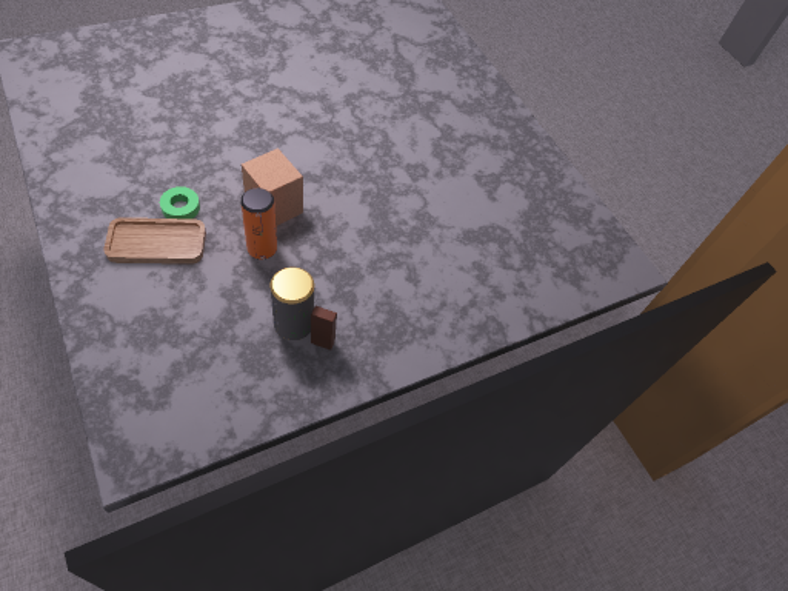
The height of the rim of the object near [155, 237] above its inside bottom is 0.008 metres.
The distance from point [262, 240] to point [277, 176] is 0.119 metres.
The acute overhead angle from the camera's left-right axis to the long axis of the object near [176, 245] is 3 degrees.
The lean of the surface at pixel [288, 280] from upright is 90 degrees.
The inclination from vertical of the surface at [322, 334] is 0 degrees.
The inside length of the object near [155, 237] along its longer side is 0.144 metres.
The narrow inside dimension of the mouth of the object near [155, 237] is 0.069 metres.
